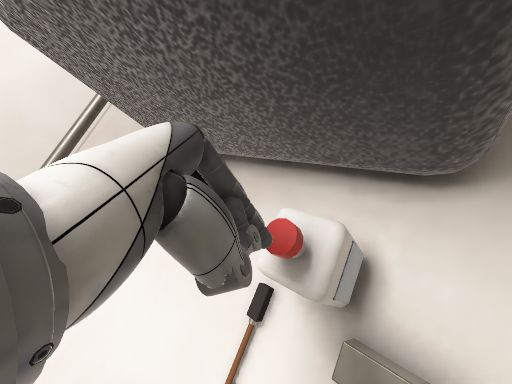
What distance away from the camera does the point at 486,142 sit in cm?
23.0

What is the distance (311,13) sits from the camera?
0.17 m

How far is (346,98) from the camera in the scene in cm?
22.4

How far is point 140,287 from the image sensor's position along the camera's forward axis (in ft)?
1.82

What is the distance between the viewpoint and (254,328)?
35.6 cm

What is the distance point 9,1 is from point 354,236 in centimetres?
64.2

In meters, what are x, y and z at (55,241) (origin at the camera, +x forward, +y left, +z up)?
(0.047, 0.044, -0.011)

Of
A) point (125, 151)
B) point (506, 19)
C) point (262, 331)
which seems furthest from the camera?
point (262, 331)

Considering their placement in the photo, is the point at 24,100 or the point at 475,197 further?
the point at 24,100

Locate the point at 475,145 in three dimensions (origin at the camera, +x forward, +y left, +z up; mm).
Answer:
(229, -233, 49)

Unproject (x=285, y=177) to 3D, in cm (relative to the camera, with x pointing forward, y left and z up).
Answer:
(46.3, -6.3, 3.1)

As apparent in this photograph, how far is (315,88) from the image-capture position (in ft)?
0.75

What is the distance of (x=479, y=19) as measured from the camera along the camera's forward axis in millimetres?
133

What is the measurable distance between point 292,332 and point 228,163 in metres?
0.41

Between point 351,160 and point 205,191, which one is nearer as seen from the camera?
point 205,191

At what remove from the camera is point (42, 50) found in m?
0.44

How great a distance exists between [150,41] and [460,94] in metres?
0.34

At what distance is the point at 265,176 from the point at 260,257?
0.855 ft

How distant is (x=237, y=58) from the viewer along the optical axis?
0.779 feet

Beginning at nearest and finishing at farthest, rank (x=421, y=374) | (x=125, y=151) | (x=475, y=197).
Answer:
(x=125, y=151) < (x=421, y=374) < (x=475, y=197)

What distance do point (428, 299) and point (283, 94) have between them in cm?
30.2

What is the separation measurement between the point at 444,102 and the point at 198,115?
0.36 metres

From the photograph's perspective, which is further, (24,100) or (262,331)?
(24,100)
